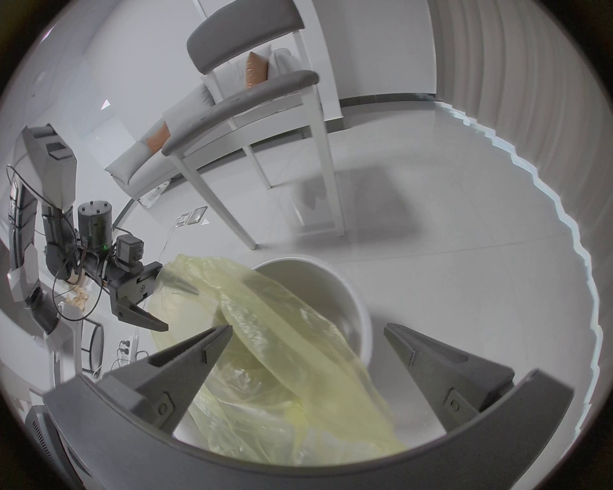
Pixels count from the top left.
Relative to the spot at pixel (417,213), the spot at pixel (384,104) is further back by 75.5 cm.
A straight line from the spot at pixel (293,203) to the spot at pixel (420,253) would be 51.9 cm long.
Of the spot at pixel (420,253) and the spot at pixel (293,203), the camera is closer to the spot at pixel (420,253).
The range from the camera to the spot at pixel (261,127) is 27.2 cm.
